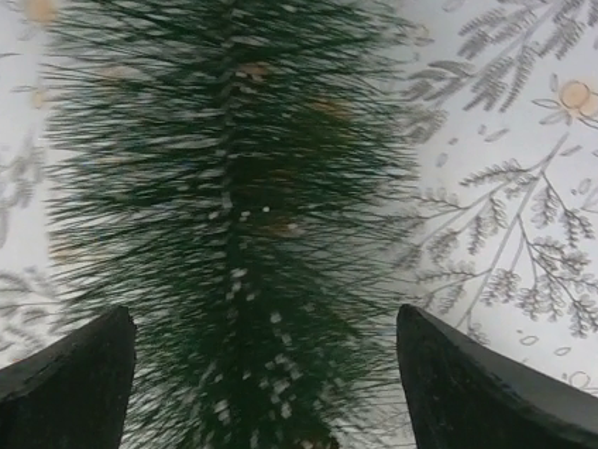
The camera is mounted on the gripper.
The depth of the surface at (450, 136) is 24.2 centimeters.
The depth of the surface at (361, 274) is 25.8 centimeters.
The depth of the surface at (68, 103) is 26.3 centimeters.
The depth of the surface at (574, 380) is 25.3 centimeters.
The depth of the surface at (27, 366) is 9.8 centimeters.
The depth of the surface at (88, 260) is 27.5 centimeters.
